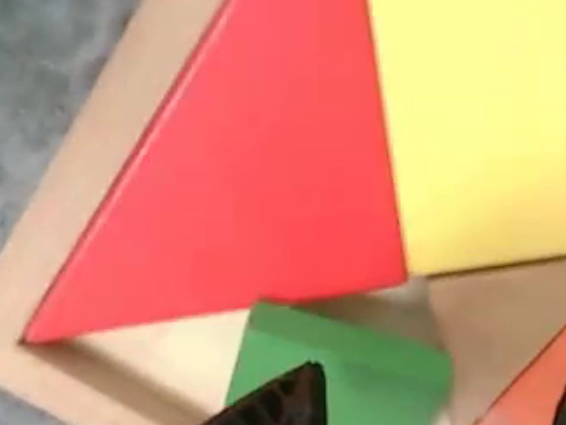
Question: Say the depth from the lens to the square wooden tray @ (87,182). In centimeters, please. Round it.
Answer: 14 centimeters.

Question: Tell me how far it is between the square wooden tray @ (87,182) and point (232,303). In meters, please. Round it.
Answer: 0.03 meters.

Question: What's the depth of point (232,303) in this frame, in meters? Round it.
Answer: 0.14 meters.

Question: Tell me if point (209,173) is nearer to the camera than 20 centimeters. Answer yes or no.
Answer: Yes.

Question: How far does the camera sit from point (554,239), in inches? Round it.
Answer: 5 inches.

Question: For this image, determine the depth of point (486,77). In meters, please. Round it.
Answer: 0.12 meters.

